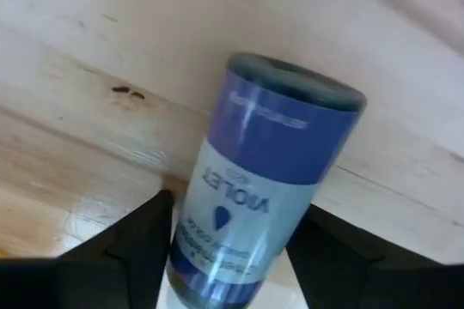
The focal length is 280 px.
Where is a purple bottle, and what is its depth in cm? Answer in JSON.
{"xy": [260, 181], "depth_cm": 6.7}
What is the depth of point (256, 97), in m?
0.06
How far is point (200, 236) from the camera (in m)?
0.08
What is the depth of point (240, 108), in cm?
6.5
